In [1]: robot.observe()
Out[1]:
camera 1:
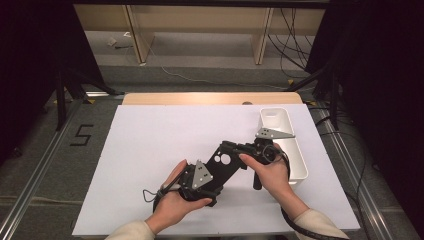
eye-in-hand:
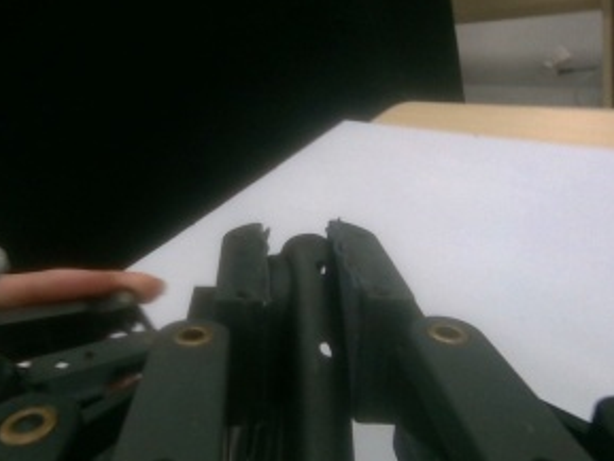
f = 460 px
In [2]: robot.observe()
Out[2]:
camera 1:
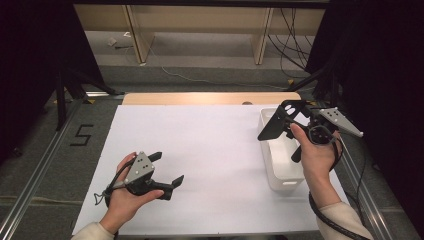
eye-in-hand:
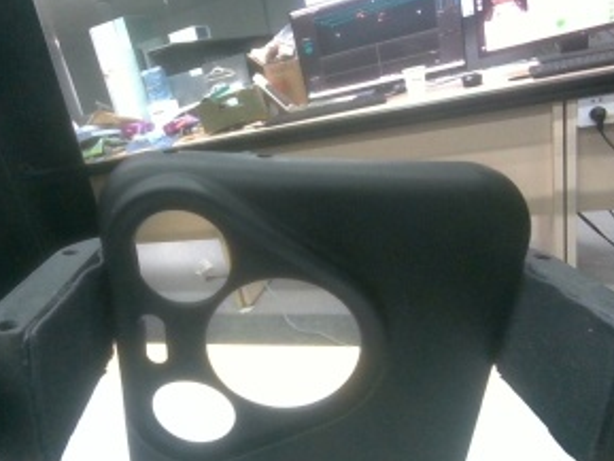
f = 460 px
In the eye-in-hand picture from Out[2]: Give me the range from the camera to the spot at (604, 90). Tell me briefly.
Looks like 113.2 centimetres.
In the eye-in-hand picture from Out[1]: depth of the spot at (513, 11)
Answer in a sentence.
It's roughly 164.9 centimetres from the lens.
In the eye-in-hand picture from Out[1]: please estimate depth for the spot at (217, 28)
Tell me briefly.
Around 103.5 centimetres.
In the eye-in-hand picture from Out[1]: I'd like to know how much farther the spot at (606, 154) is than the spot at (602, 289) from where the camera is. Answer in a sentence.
It's 9.9 centimetres deeper.
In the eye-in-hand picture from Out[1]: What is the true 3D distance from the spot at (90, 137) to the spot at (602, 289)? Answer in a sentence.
I'd say 83.0 centimetres.
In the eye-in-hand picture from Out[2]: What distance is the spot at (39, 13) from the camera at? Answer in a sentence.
The camera is 118.5 centimetres from the spot at (39, 13).
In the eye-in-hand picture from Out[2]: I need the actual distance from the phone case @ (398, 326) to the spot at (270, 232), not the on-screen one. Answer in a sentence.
I'd say 2.9 centimetres.
